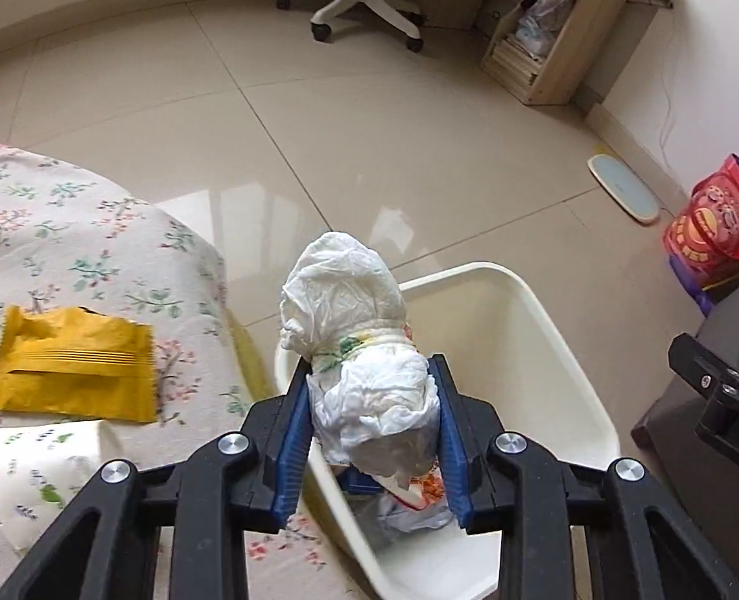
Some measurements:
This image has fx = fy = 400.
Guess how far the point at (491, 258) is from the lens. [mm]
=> 715 mm
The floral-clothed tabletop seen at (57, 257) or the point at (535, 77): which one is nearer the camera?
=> The floral-clothed tabletop seen at (57, 257)
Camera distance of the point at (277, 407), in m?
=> 0.097 m
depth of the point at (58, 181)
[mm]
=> 291 mm
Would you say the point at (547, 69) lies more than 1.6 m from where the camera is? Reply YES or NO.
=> NO
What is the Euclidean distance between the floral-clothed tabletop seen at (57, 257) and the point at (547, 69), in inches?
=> 52.0 in
